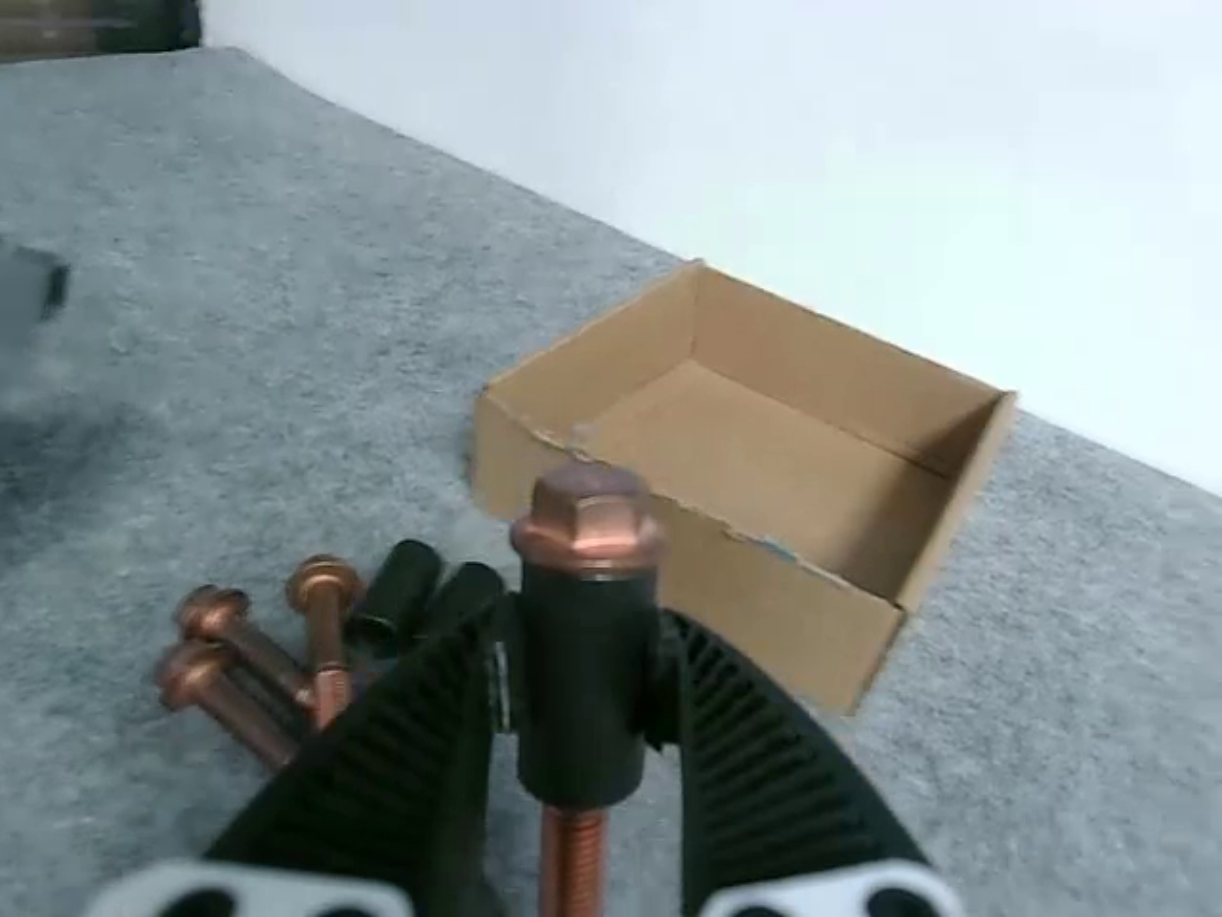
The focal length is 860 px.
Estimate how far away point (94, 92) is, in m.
0.563
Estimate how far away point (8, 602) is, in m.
0.241
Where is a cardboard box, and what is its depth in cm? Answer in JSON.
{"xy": [812, 457], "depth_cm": 36.7}
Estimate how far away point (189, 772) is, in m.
0.212
